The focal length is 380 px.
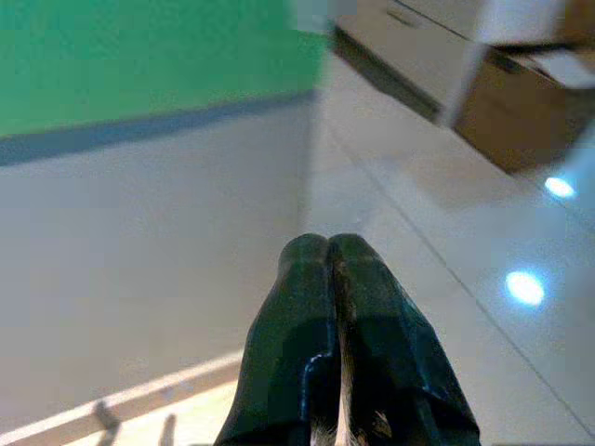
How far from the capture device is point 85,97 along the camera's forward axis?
0.912 ft

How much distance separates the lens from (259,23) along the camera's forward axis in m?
0.29

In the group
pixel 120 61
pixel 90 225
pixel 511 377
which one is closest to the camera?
pixel 120 61

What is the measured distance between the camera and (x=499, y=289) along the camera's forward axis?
2.908 feet

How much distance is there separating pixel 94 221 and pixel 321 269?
35.2cm

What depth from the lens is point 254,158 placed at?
380 mm

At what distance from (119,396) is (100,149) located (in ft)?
1.70

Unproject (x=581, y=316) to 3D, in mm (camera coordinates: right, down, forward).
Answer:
(652, 214, 858)

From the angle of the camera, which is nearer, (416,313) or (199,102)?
(416,313)

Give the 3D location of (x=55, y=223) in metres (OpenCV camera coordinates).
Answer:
(-0.227, 0.000, 0.349)

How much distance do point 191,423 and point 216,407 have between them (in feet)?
0.16

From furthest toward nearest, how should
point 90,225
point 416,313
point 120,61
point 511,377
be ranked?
1. point 511,377
2. point 90,225
3. point 120,61
4. point 416,313

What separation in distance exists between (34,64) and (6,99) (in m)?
0.04

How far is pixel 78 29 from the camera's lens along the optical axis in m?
0.25

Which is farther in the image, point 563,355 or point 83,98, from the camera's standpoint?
point 563,355

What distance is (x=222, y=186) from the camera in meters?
0.39

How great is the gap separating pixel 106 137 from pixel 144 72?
6.6cm

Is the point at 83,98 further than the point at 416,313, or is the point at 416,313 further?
the point at 83,98

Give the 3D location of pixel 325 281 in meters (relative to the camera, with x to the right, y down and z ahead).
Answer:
(0.005, 0.011, 0.073)

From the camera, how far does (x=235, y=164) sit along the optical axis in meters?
0.38

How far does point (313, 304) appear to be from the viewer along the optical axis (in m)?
0.07

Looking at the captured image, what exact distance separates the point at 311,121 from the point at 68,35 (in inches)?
8.34

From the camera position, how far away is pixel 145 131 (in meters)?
0.32
